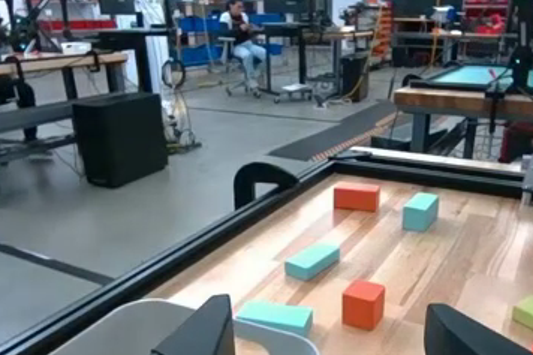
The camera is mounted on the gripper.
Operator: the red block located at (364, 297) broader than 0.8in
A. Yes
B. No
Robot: A
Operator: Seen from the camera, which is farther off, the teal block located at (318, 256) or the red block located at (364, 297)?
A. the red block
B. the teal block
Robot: B
